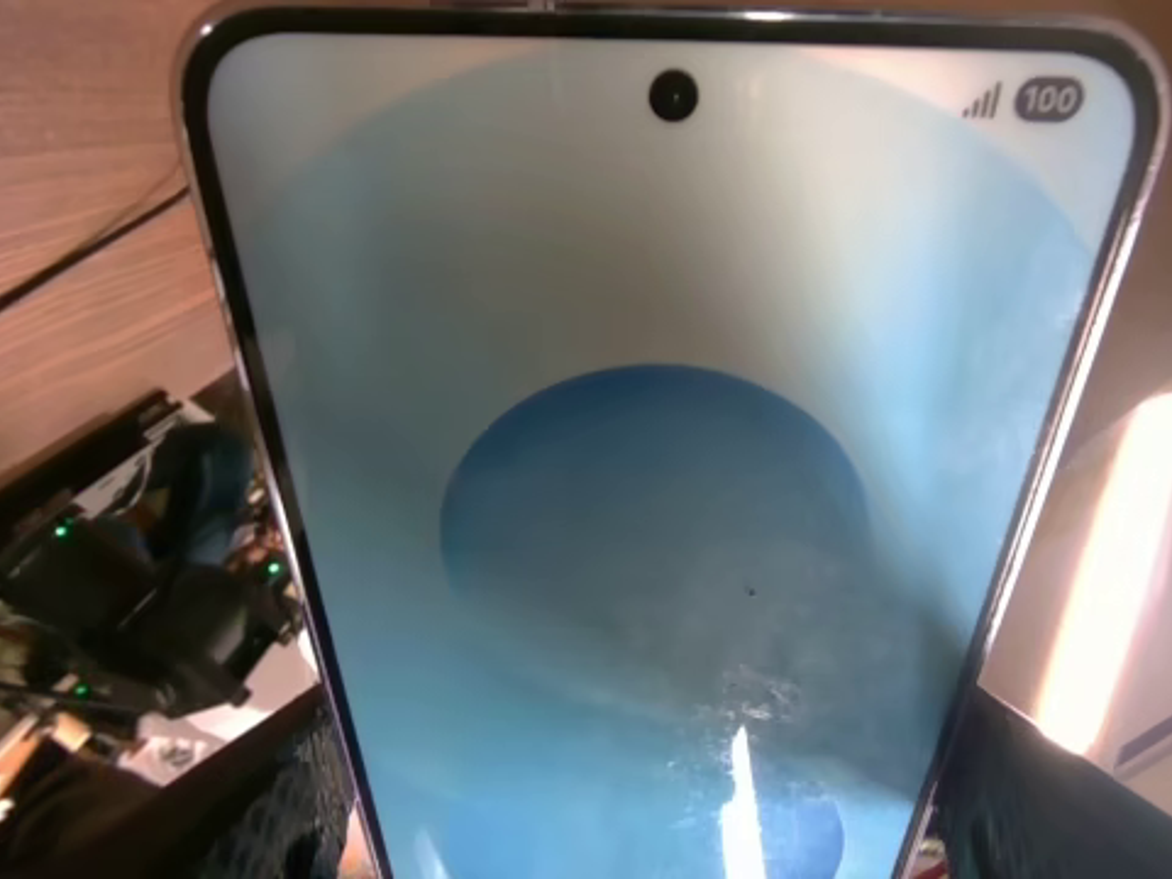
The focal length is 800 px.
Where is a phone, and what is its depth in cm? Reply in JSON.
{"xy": [670, 267], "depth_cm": 6.3}
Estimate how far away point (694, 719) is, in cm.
8.3
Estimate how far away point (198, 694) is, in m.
0.458
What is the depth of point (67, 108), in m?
0.240
